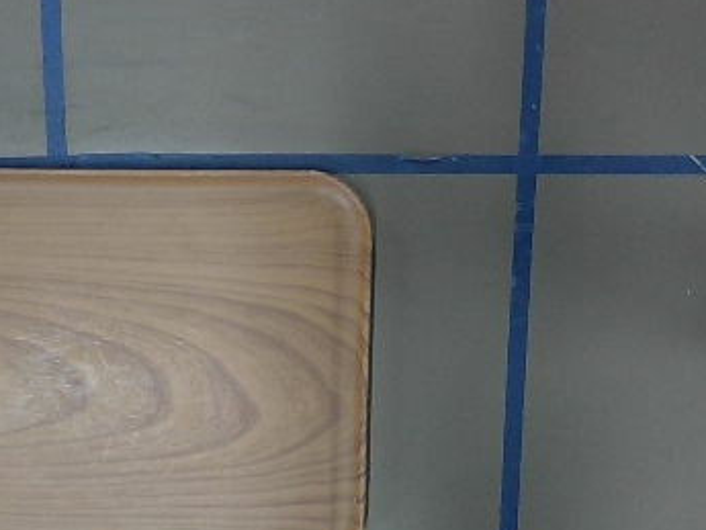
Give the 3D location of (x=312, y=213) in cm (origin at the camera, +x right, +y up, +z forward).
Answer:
(-2.1, 2.6, 49.3)

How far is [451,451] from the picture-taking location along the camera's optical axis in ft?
1.689

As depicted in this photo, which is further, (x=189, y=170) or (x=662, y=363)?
(x=662, y=363)

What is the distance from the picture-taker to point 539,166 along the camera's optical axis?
50.3 cm

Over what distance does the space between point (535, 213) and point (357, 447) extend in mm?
154

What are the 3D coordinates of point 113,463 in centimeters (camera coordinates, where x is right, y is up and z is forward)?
(-12.9, -10.7, 49.8)

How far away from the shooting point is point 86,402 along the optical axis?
49.4cm

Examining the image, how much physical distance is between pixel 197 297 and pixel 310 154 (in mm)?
95

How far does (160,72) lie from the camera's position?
481mm

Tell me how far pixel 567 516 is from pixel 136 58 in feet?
1.102

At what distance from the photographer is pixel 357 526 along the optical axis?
51.0 cm

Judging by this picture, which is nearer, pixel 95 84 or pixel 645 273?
pixel 95 84

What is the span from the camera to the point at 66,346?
0.490 metres

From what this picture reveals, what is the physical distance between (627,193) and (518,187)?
0.185ft

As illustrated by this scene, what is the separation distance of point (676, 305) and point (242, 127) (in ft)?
0.810

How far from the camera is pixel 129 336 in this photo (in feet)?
1.614

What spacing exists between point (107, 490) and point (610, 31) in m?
0.355

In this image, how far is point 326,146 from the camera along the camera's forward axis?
492 mm

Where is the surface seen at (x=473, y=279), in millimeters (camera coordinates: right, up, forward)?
(63, -8, 506)

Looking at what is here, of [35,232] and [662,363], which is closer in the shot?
[35,232]

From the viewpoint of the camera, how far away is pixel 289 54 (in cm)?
48.6
